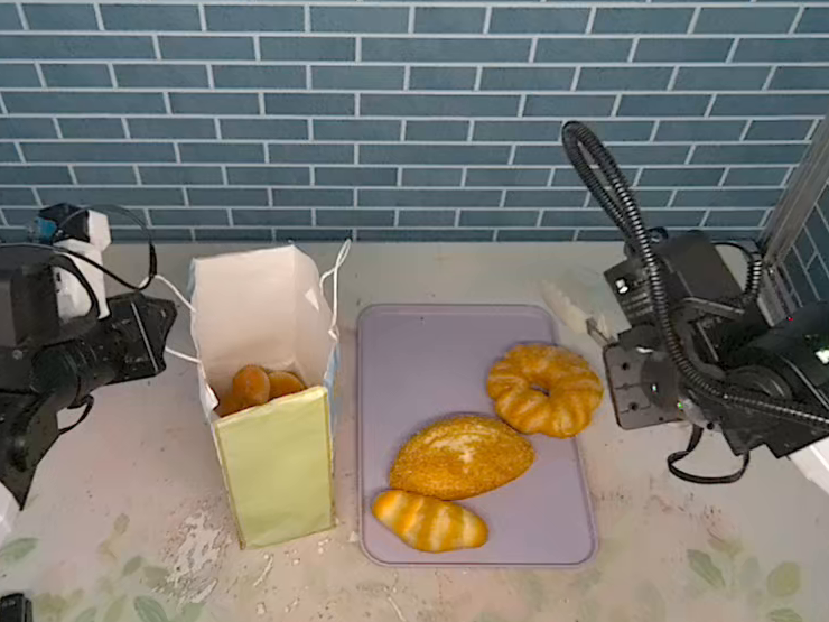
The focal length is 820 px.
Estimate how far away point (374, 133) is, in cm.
113.4
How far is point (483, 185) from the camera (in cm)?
120.0
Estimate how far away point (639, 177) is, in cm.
119.4
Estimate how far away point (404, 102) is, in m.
1.090
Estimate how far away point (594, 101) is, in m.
1.090
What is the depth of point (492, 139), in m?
1.138
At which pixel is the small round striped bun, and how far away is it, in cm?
(260, 383), 98.2 cm
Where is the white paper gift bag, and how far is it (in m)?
(254, 307), 0.886 m
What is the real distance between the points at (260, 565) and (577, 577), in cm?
35.4
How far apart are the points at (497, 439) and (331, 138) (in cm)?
46.9
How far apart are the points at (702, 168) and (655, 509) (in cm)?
50.8
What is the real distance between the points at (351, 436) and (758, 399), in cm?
63.0
